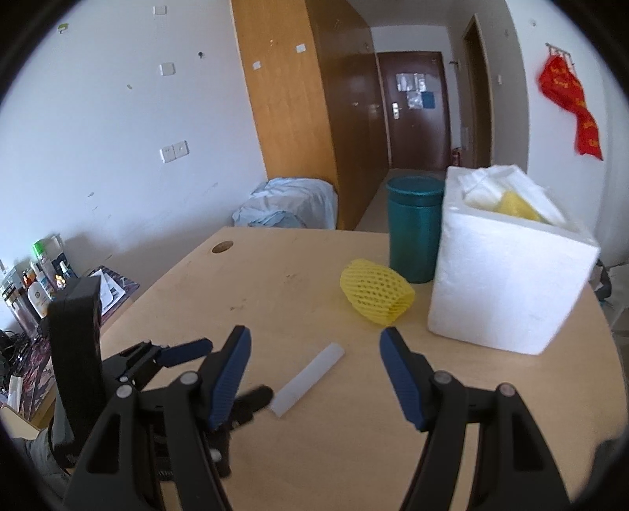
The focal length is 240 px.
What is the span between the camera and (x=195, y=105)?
104.2cm

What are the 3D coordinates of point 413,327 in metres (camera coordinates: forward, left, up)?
(0.279, -0.124, -0.075)

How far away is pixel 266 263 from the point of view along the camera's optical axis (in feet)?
1.51

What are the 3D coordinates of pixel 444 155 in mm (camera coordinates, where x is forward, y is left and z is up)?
(3053, -2012, 1736)

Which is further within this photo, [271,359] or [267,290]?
[267,290]

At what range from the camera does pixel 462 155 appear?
8.984 ft

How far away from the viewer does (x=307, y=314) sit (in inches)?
13.11

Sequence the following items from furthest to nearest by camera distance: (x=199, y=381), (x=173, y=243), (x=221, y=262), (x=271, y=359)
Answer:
1. (x=173, y=243)
2. (x=221, y=262)
3. (x=271, y=359)
4. (x=199, y=381)

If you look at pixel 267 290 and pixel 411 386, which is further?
pixel 267 290

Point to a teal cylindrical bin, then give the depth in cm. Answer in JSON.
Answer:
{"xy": [415, 228], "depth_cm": 29.7}

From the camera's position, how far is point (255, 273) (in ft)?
1.45

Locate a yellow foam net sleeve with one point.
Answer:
[377, 291]

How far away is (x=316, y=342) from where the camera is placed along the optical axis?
29.0 centimetres

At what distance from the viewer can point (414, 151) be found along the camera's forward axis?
3232mm

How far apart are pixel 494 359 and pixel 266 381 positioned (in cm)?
26.9

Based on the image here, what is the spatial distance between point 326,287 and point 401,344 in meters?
0.28

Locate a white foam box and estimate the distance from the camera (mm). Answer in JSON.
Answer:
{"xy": [507, 271], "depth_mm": 165}

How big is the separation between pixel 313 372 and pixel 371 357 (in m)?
0.07

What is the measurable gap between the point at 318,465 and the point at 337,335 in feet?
0.53

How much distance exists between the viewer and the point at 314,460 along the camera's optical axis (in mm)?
168
